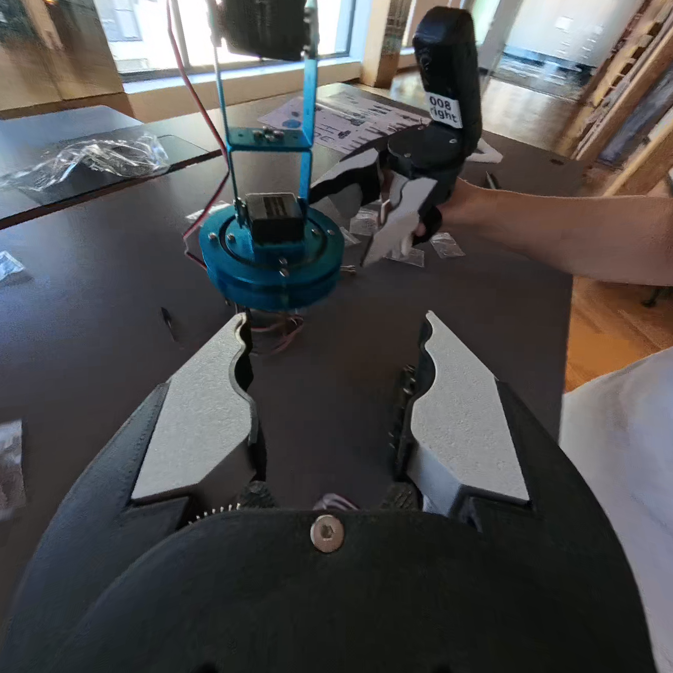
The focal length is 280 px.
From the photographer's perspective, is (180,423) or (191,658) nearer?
(191,658)

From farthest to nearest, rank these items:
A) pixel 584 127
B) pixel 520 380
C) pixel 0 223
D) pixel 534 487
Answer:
pixel 584 127 > pixel 0 223 > pixel 520 380 > pixel 534 487

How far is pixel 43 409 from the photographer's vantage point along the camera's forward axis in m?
0.202

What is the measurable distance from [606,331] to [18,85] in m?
4.268

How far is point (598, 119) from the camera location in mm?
4368

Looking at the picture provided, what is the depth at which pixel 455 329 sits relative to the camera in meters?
0.308

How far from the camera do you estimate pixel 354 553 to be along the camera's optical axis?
0.048 meters

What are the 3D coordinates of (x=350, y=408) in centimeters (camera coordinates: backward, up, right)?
(-23.5, -6.0, 1.2)

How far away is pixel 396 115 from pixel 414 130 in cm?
64.0

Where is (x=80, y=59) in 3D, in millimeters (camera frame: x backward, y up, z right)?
(-2005, 1967, -1816)

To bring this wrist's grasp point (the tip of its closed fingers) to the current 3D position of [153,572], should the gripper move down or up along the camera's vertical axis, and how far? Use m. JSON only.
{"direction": "down", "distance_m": 0.053}

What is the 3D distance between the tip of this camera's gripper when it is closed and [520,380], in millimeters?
228

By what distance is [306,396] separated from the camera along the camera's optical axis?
236mm

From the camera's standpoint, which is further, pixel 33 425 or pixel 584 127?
pixel 584 127

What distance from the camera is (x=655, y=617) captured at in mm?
202

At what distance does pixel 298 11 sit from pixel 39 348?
0.295 metres

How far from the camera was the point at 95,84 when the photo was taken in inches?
83.78

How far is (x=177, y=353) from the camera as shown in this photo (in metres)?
0.245

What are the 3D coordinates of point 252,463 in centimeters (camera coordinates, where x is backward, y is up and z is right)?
(-7.3, -3.3, -2.2)

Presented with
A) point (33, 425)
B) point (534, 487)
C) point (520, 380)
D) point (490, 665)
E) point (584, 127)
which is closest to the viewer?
point (490, 665)

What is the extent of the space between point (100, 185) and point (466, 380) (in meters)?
0.510

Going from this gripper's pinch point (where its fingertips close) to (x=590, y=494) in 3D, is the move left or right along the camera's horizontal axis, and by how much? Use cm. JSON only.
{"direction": "right", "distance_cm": 5.4}

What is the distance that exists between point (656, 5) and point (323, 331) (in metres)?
8.837

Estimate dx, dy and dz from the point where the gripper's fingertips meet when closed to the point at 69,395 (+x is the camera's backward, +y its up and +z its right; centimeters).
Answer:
(-5.7, -5.8, -19.8)

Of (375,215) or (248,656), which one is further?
(375,215)

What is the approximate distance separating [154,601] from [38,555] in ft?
0.093

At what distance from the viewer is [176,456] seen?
6.8 centimetres
